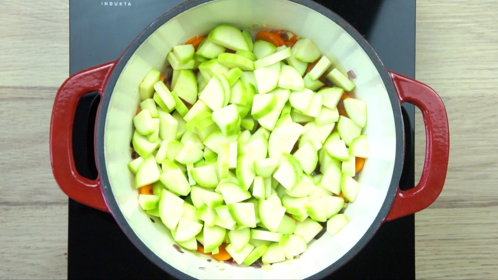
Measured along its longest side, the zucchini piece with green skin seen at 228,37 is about 3.5 cm.
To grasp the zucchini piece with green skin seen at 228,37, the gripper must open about 1.9 cm.
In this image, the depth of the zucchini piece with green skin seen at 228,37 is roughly 43.5 cm.
